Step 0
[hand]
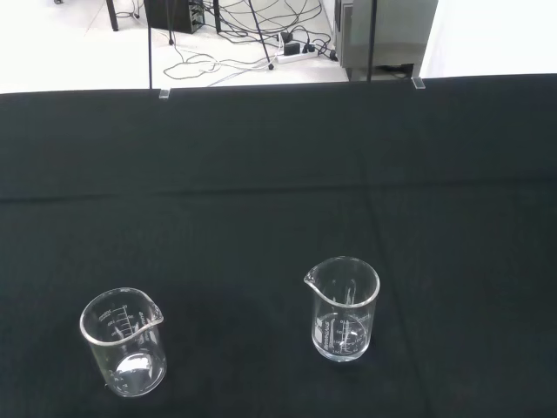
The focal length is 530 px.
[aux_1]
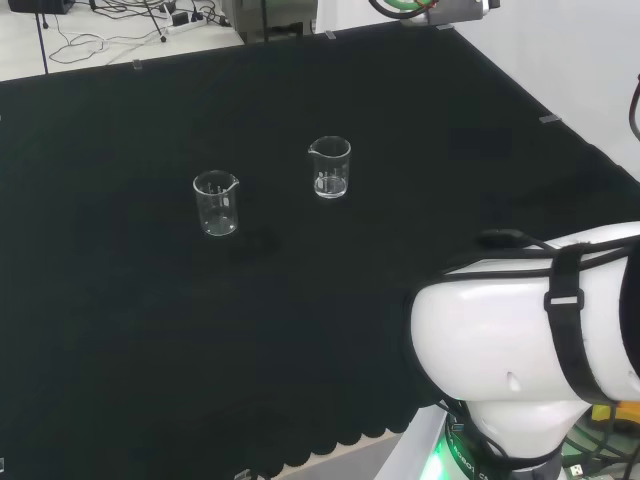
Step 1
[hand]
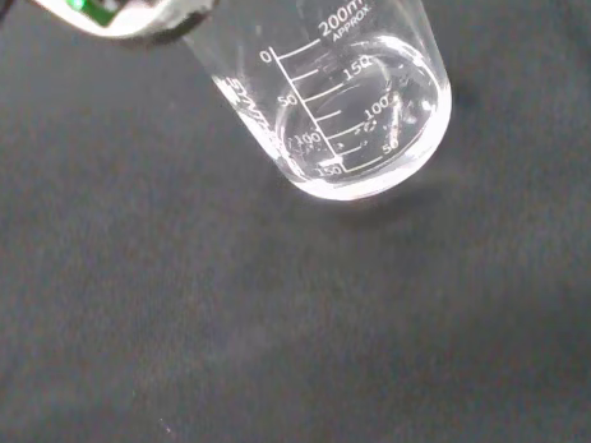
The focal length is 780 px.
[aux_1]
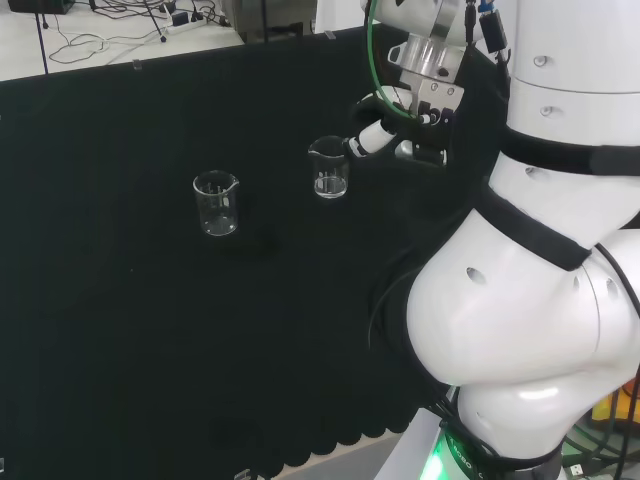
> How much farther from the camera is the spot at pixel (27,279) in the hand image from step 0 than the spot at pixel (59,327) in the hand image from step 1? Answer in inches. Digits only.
16
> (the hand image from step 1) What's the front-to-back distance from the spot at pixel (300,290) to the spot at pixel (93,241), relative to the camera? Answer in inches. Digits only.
2
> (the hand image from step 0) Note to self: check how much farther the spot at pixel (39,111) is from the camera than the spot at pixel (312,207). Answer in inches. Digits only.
9
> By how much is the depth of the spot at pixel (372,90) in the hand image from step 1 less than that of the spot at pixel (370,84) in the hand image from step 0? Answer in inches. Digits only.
33
